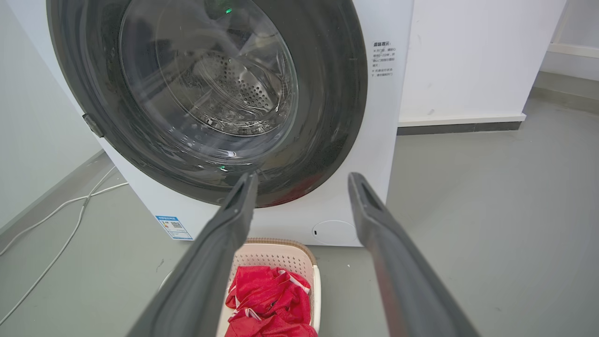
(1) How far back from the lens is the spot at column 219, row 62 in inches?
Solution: 16.0 inches
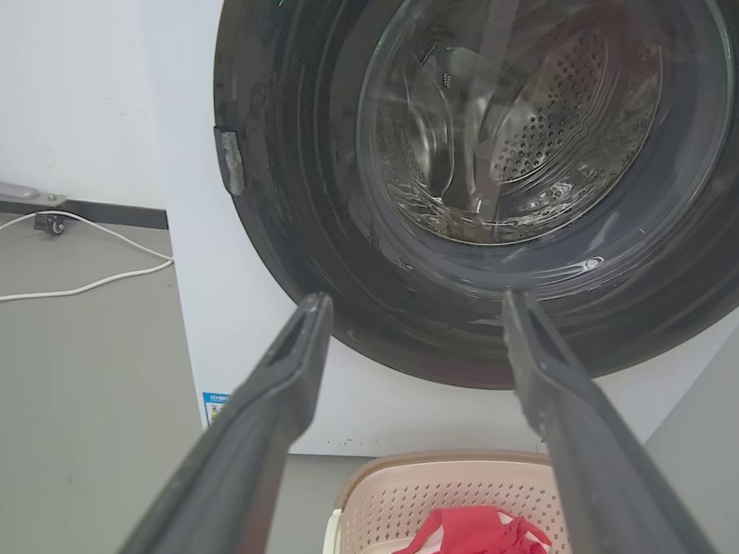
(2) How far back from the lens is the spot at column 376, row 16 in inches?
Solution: 12.3 inches
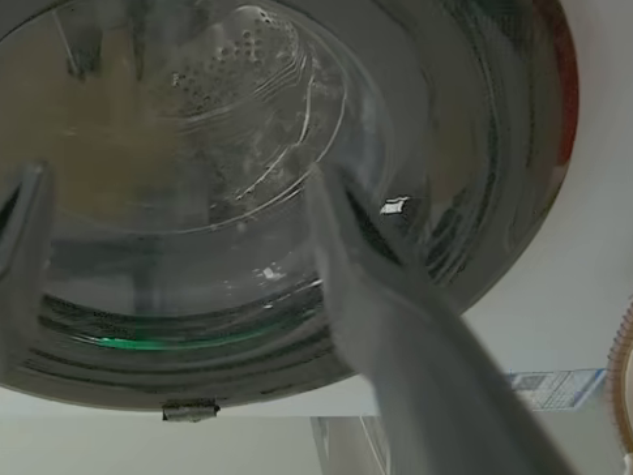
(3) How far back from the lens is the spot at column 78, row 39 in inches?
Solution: 15.1 inches
